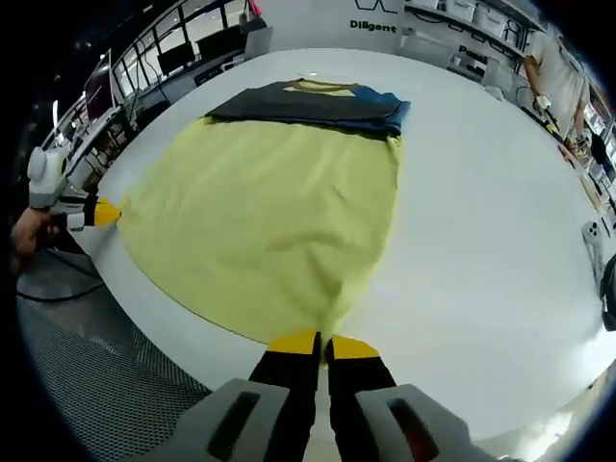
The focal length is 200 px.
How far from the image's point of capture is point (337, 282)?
5.30 inches

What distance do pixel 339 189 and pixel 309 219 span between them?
41mm

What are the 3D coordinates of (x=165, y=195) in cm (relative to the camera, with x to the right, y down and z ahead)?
(-19.3, -5.7, 19.5)

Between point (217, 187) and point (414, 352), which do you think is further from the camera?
point (217, 187)

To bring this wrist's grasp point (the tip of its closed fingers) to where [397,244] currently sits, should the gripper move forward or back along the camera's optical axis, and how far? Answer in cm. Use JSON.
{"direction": "forward", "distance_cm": 2.1}

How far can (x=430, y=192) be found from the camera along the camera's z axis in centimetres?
17.3

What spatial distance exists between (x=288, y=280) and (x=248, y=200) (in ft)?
0.283

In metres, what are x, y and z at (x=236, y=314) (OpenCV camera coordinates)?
(-0.059, 0.052, 0.129)

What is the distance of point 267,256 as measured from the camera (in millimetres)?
148

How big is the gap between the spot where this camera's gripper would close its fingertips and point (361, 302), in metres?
0.022

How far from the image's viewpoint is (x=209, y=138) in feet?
0.804

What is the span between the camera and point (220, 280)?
141 millimetres

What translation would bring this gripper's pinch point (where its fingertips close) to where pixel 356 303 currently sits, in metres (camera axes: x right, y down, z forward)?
(0.013, -0.014, 0.001)

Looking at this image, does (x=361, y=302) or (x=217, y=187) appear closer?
(x=361, y=302)

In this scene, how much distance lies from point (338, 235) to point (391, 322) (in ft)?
0.244

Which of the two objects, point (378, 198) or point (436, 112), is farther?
point (436, 112)

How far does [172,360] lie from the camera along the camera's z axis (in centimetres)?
11.0

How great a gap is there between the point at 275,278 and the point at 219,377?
87 millimetres

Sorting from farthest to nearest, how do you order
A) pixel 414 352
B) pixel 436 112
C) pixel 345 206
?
pixel 436 112 → pixel 345 206 → pixel 414 352

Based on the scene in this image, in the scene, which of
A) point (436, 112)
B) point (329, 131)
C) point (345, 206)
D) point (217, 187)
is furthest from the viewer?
point (436, 112)

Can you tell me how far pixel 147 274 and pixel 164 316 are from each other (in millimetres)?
52

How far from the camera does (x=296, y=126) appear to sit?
23.3cm

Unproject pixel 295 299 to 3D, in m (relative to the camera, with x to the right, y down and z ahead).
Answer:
(-0.017, 0.039, 0.132)

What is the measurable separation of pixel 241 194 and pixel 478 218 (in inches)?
9.26

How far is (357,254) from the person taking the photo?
0.474 feet

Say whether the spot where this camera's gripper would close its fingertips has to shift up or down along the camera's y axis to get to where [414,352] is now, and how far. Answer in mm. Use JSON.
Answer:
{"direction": "down", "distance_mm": 19}

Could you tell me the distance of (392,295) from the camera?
0.131 metres
